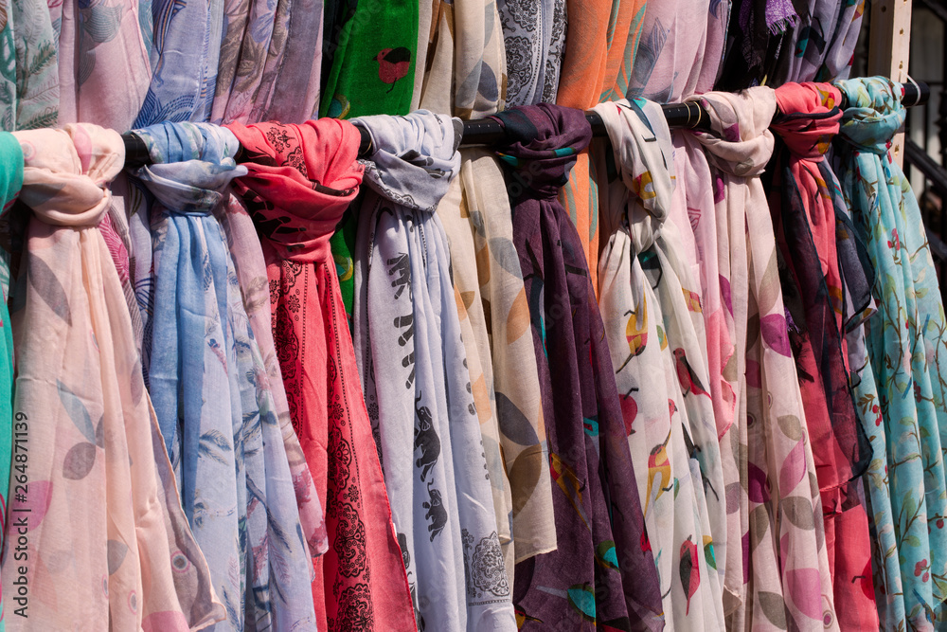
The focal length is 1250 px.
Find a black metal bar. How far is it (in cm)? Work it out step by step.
Location: (497, 134)
Edge pixels: (128, 156), (929, 94)
Apparent span = sqrt((929 - 128)^2 + (156 - 94)^2) = 803 px
True span: about 105.8 cm
Distance from the camera = focal length * true span / apparent span = 1250 * 105.8 / 803 = 164.7 cm
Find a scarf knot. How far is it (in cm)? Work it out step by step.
Location: (640, 167)
Edge pixels: (634, 99), (646, 248)
Apparent span = sqrt((646 - 634)^2 + (248 - 99)^2) = 149 px
True span: about 21.1 cm
Distance from the camera = focal length * true span / apparent span = 1250 * 21.1 / 149 = 177.0 cm
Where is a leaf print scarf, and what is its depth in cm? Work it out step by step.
Location: (502, 352)
Edge pixels: (472, 148), (532, 553)
Apparent span = sqrt((532 - 472)^2 + (553 - 148)^2) = 409 px
True span: about 54.3 cm
Distance from the camera = focal length * true span / apparent span = 1250 * 54.3 / 409 = 166.0 cm
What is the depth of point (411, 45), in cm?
154.8
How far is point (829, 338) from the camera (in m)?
1.972
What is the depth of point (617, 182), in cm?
179.6
